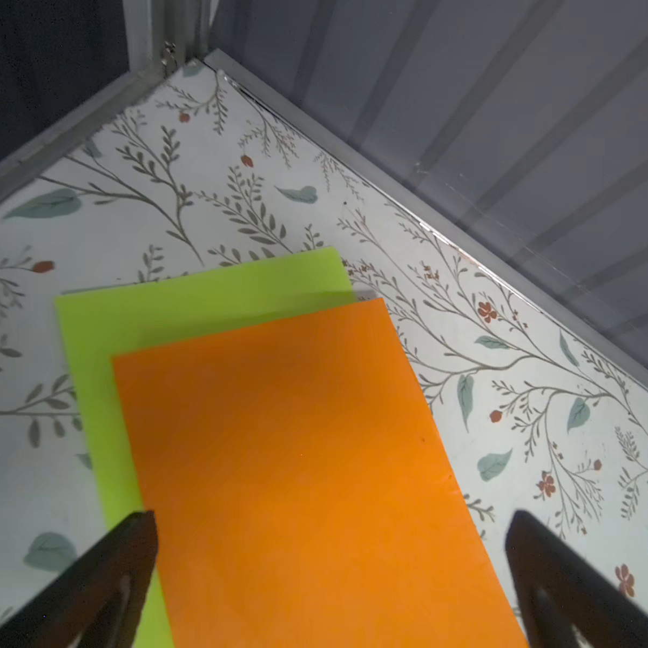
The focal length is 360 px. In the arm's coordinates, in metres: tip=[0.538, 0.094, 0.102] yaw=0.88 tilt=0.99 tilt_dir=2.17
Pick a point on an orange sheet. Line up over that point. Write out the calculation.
Orange sheet: at (303, 478)
Where the gripper would land: (256, 525)
Gap right in the picture ~ 0.022 m
Gap up in the picture ~ 0.019 m
Picture right, in the arm's axes = (cos(yaw), sin(yaw)) = (cos(0.88), sin(0.88)) = (0.637, 0.771)
Picture up, in the arm's axes = (-sin(yaw), cos(yaw)) = (-0.771, 0.637)
Move = gap right * picture right + gap up * picture up = 0.022 * (0.637, 0.771) + 0.019 * (-0.771, 0.637) = (-0.001, 0.029) m
Goal = tip + move = (0.538, 0.094) + (-0.001, 0.029) = (0.537, 0.123) m
Length of the move = sqrt((-0.001)**2 + 0.029**2) = 0.029 m
Already lined up (within 0.02 m)? 0.029 >= 0.02, so no
